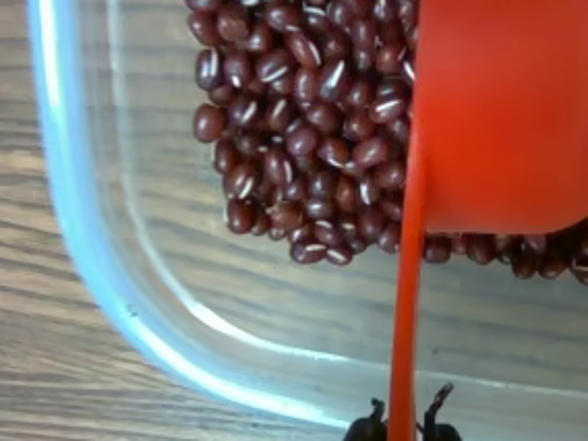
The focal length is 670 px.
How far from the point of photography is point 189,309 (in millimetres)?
209

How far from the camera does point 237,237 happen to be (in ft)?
0.645

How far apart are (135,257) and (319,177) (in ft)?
0.283

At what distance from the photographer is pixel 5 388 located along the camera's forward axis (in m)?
0.240

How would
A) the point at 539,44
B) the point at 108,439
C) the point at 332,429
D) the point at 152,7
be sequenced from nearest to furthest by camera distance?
the point at 539,44 < the point at 152,7 < the point at 332,429 < the point at 108,439

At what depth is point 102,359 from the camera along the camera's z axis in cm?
22.5

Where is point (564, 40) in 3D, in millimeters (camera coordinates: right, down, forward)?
(36, -24, 84)

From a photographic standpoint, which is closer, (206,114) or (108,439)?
(206,114)

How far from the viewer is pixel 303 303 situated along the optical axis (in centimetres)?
19.6

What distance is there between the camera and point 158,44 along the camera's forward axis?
18.5 centimetres

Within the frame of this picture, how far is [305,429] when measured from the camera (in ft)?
0.689

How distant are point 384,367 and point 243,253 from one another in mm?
52

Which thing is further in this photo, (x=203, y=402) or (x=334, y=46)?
(x=203, y=402)

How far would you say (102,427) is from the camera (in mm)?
234

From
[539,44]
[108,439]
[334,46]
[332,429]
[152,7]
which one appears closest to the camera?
[539,44]

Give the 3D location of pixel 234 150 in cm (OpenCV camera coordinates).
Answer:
(-1.1, -1.5, 14.3)

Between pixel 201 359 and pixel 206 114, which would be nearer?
pixel 206 114

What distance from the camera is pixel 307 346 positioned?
7.89 inches

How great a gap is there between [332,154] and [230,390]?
0.103 metres

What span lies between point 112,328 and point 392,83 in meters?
0.129

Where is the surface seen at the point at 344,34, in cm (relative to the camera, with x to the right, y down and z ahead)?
(1.0, -3.7, 13.2)

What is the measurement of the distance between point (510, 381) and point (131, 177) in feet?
0.400

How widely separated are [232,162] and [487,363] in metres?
0.094
